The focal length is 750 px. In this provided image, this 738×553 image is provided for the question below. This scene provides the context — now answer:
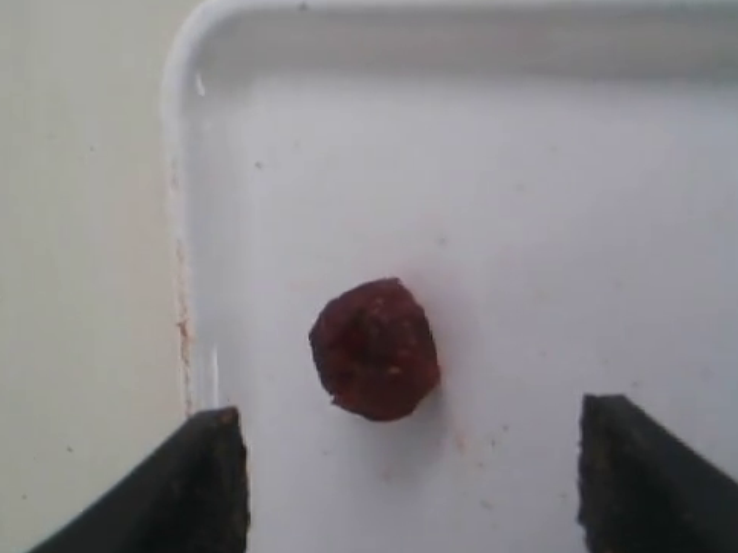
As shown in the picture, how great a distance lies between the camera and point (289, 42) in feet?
0.56

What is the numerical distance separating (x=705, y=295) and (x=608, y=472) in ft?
0.17

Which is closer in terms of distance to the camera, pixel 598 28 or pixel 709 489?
pixel 709 489

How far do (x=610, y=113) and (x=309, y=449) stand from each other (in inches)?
4.39

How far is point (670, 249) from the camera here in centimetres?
14.0

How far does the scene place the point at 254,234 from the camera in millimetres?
189

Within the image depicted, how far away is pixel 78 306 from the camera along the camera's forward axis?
231 millimetres

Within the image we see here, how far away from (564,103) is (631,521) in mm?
80

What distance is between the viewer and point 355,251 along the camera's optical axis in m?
0.17

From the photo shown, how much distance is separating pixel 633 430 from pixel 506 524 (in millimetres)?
79

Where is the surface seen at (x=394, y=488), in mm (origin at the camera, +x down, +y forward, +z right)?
(51, 185, 6)

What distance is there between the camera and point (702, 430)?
0.14 m

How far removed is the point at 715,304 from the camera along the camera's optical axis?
0.14 m

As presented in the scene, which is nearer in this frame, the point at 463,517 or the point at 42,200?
the point at 463,517

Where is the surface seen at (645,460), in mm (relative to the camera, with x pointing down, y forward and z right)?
(23, 92, 34)

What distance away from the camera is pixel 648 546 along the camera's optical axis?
0.298ft

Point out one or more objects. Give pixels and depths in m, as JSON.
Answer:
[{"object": "loose date", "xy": [375, 349], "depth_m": 0.157}]
